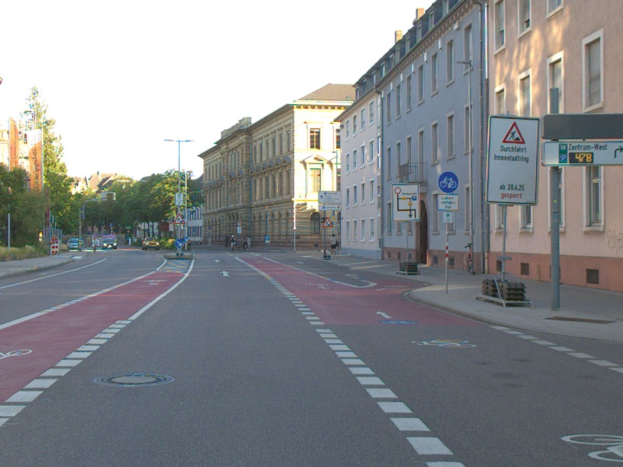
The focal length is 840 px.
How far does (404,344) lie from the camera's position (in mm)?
12298

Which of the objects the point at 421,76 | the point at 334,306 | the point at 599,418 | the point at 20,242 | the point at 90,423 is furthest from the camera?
the point at 20,242

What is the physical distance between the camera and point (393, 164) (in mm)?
53157

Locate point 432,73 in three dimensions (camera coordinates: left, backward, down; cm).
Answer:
(-627, -4367, -789)

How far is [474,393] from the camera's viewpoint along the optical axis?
330 inches

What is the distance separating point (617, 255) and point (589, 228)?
6.14ft

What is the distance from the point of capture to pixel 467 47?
124ft

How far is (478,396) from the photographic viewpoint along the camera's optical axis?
8210mm

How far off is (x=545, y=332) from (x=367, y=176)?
48069mm

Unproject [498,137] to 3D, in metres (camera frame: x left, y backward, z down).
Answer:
(-4.43, -20.20, -2.19)

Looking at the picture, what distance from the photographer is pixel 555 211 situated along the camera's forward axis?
92.8ft

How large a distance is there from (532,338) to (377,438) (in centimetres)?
734

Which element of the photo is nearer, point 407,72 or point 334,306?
point 334,306

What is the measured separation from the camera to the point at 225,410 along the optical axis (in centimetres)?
737

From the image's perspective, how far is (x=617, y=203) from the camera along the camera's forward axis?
931 inches

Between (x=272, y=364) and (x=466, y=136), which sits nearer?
(x=272, y=364)

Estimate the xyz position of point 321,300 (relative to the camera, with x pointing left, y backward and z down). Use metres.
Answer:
(-0.25, -20.96, 1.59)

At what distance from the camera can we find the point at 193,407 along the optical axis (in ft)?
24.7

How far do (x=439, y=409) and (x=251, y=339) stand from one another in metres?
5.38

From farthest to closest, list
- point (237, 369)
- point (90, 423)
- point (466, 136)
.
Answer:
point (466, 136) > point (237, 369) > point (90, 423)

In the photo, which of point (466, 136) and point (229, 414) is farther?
point (466, 136)

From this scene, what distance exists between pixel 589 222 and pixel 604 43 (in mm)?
5002

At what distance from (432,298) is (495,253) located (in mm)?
13644
